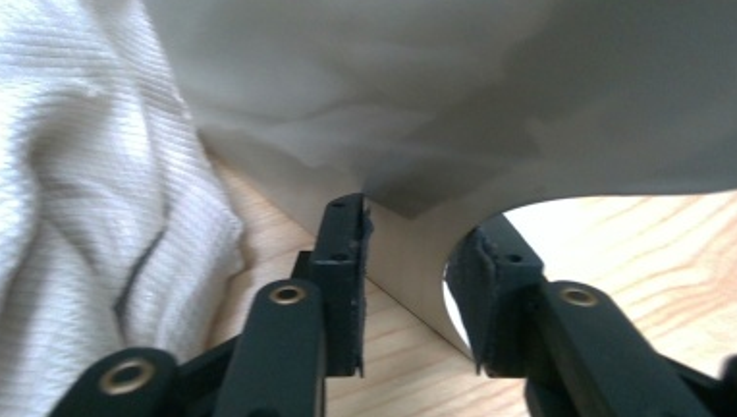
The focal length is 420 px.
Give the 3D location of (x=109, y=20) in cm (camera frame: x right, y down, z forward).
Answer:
(-10.5, -7.6, 16.6)

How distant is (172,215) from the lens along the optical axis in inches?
5.83

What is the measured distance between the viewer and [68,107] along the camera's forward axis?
125mm

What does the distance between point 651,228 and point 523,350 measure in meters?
0.132

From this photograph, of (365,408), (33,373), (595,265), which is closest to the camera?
(33,373)

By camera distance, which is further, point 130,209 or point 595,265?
point 595,265

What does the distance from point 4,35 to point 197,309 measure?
0.311 feet

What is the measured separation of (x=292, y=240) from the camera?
0.518 ft

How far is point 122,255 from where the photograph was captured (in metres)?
0.132

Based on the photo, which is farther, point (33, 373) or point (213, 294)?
point (213, 294)

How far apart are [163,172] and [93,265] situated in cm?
5.0

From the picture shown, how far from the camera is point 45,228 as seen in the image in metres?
0.115

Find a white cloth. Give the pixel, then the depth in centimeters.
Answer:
(62, 188), 12.9 centimeters

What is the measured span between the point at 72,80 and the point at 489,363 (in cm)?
14.4

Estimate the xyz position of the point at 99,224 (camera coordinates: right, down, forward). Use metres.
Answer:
(-0.086, 0.005, 0.131)

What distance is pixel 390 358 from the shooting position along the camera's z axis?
0.462ft

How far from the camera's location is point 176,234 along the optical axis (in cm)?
14.1

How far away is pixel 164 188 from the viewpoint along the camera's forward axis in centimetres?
16.0
